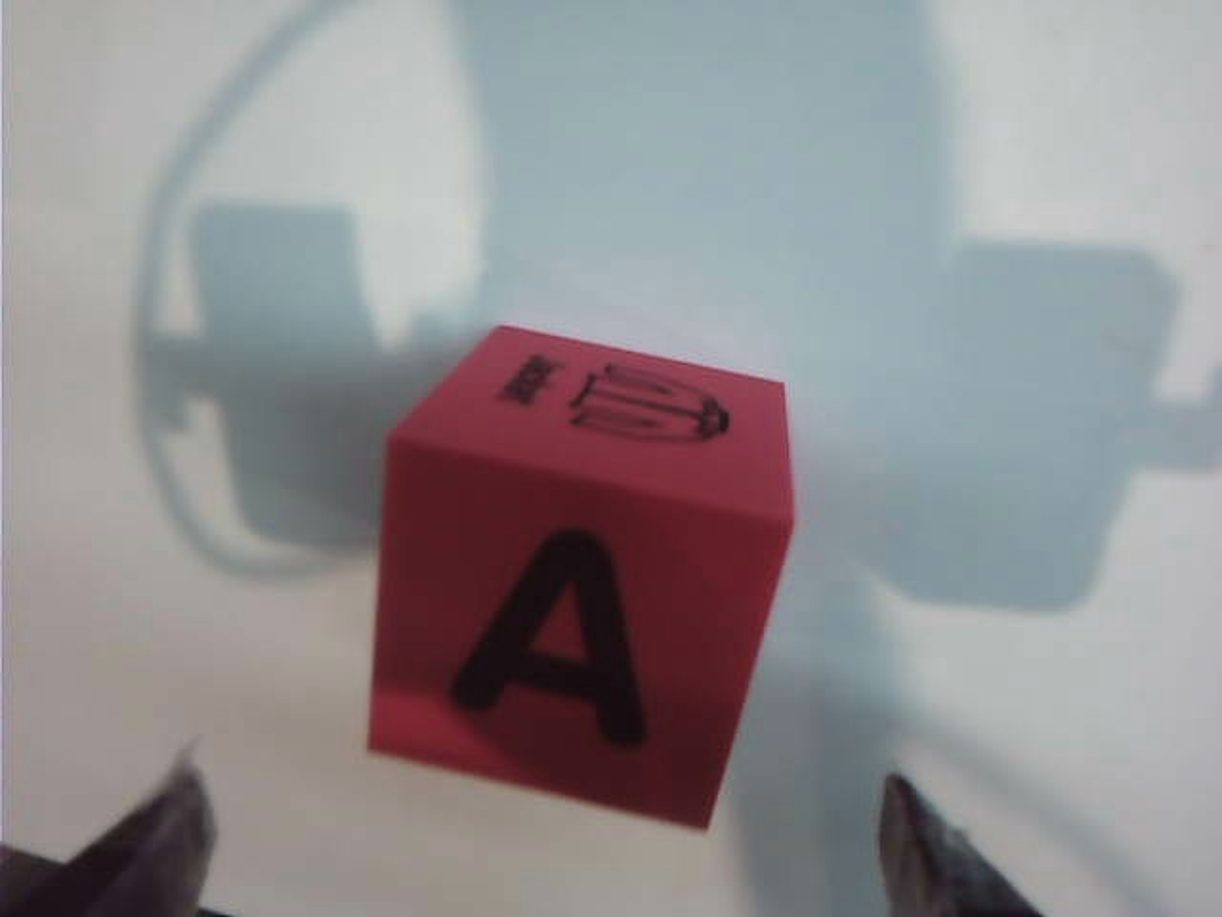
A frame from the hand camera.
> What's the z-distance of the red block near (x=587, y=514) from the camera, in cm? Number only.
10.8
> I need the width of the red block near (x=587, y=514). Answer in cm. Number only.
5.0
